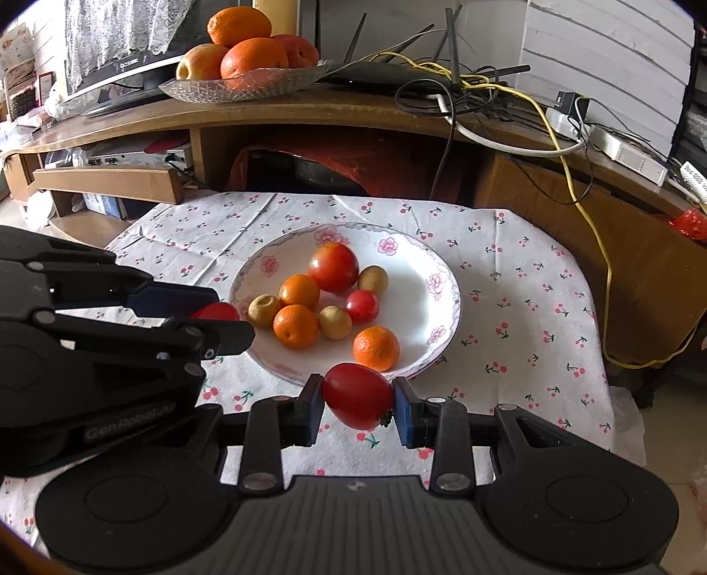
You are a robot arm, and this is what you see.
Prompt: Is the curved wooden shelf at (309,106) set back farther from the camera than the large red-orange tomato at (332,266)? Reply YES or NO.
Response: YES.

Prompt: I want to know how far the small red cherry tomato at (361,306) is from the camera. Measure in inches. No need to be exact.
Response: About 10in.

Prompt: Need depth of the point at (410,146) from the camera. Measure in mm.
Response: About 464mm.

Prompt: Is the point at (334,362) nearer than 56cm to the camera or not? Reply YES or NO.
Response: YES.

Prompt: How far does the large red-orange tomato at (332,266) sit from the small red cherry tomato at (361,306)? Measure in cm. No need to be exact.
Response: About 4cm.

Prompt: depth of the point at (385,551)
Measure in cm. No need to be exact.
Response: About 4cm.

